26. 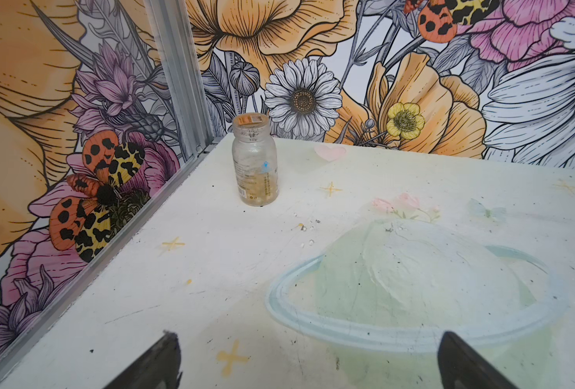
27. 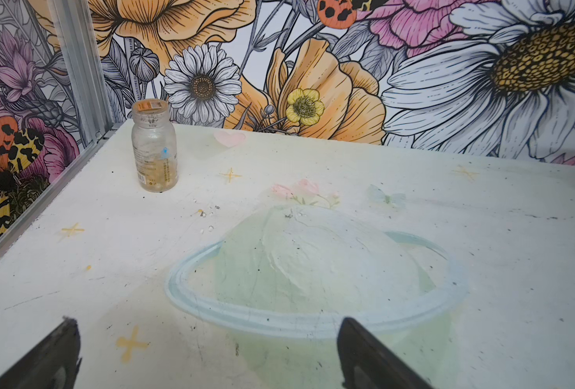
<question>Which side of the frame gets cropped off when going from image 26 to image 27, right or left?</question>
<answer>Left.</answer>
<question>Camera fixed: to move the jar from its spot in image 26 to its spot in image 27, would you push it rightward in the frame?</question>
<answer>No.</answer>
